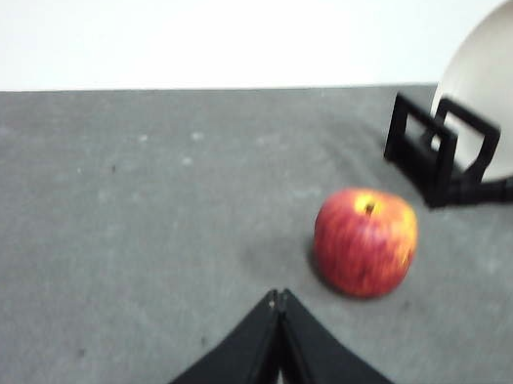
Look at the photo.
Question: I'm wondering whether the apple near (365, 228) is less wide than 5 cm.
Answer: no

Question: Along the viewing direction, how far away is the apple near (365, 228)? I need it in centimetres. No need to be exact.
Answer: approx. 30 cm

